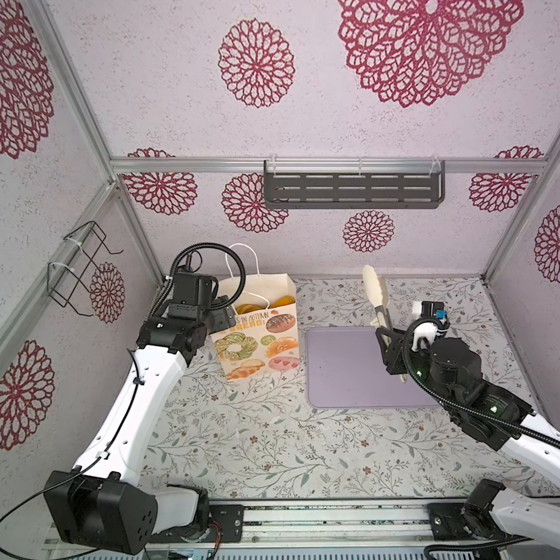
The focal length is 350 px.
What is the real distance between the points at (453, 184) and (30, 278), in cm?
107.9
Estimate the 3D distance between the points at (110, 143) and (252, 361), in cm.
68.4
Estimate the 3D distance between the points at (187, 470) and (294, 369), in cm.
37.0
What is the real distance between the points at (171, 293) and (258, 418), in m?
0.468
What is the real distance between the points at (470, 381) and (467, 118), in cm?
71.3
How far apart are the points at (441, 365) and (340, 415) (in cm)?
46.2
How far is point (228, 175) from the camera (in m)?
0.989
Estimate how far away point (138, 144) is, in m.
0.915
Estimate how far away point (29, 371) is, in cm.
70.3
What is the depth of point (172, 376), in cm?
50.4
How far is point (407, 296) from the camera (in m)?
1.192
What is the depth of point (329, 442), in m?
0.875
